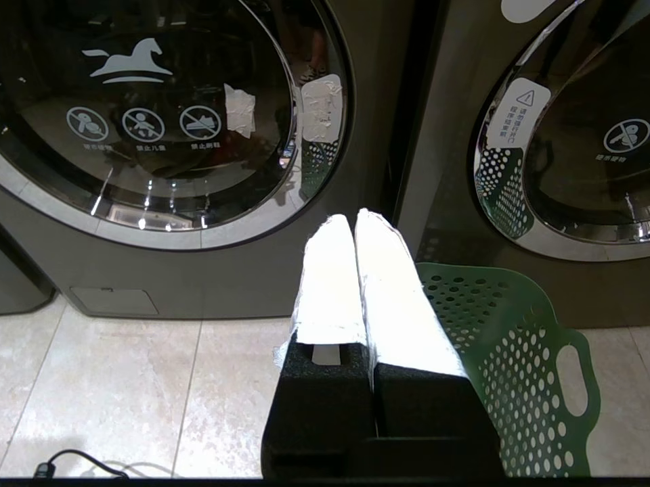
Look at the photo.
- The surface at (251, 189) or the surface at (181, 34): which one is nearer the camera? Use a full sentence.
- In the comparison between the surface at (251, 189) and the surface at (181, 34), the closer to the camera is the surface at (181, 34).
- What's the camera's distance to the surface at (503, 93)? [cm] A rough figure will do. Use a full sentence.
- From the viewpoint of this photo, the surface at (503, 93) is 52 cm away.
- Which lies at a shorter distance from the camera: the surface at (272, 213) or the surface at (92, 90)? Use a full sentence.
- Between the surface at (92, 90) and the surface at (272, 213), the nearer to the camera turns out to be the surface at (92, 90).
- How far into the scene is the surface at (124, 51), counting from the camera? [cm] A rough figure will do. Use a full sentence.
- The camera is separated from the surface at (124, 51) by 50 cm.
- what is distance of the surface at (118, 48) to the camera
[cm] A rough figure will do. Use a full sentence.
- Measured from the camera, the surface at (118, 48) is 49 cm away.
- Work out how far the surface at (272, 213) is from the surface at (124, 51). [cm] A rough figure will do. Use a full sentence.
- Between the surface at (272, 213) and the surface at (124, 51), the distance is 31 cm.
